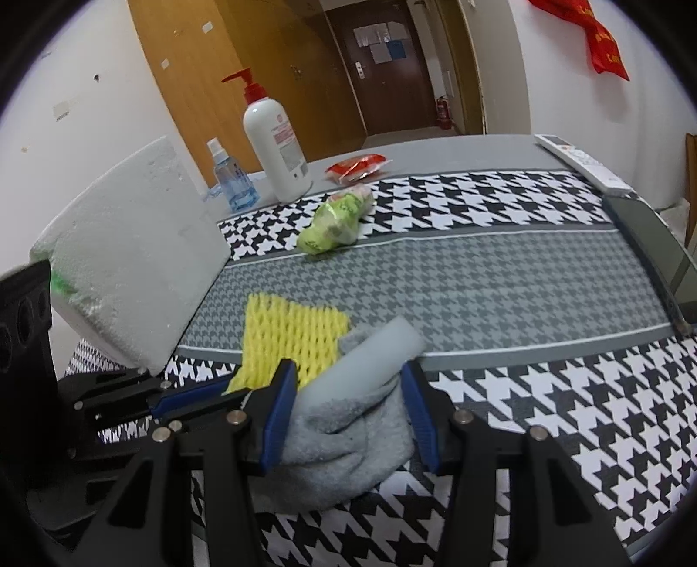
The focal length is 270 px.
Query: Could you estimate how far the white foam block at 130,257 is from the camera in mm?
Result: 162
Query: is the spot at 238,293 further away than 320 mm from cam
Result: No.
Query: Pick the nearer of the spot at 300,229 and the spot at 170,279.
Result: spot at 170,279
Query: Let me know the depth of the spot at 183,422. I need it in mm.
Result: 98
